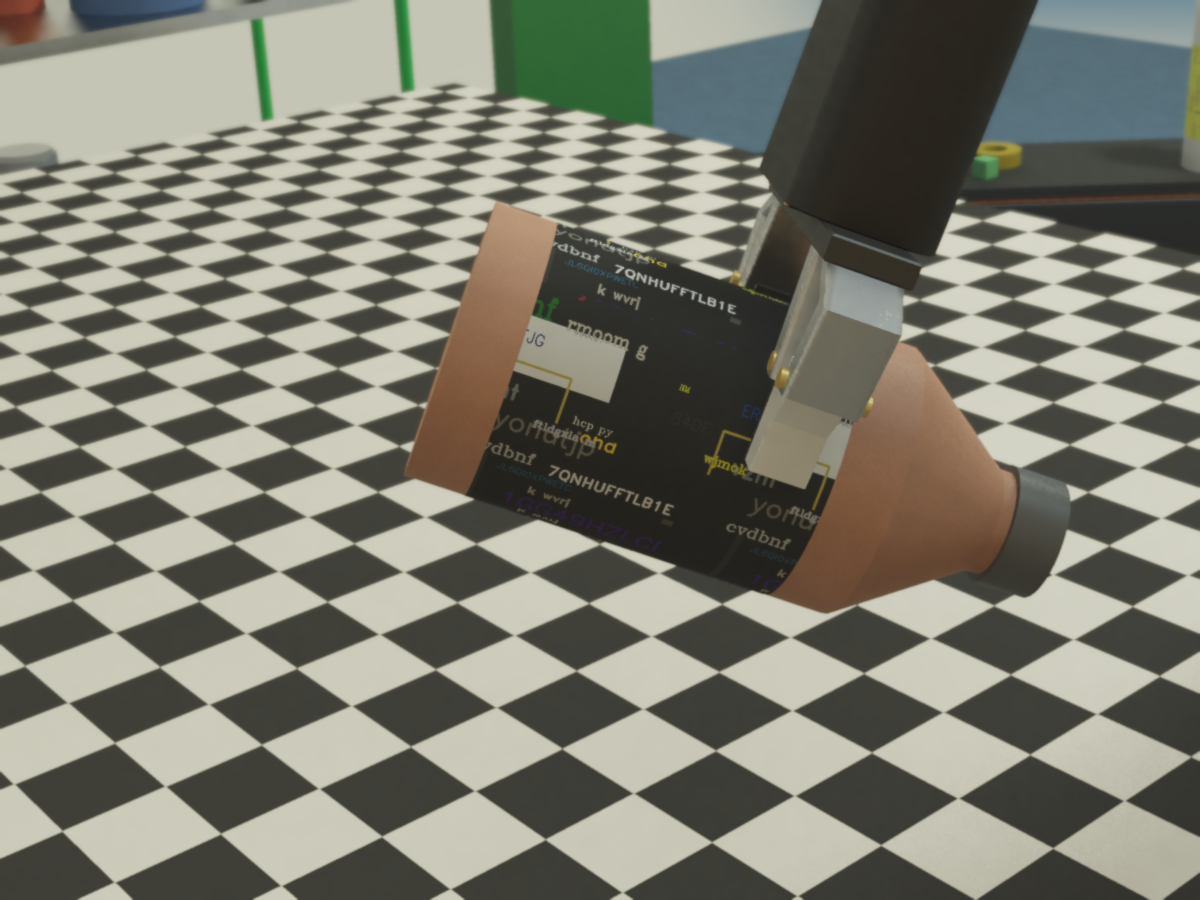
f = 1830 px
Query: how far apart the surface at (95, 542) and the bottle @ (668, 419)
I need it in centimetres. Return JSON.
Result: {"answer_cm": 32.4}
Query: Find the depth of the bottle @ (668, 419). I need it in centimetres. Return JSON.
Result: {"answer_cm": 40.2}
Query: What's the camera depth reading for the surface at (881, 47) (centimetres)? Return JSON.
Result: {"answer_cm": 37.7}
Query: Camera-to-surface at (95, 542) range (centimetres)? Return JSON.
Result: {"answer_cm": 65.7}
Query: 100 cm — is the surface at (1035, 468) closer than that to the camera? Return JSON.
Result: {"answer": true}
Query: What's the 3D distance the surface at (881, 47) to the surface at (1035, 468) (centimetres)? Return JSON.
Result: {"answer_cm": 33.8}
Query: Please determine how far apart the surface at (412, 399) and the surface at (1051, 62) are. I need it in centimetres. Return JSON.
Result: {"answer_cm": 520.3}
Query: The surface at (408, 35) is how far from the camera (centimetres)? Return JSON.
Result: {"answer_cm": 153.8}
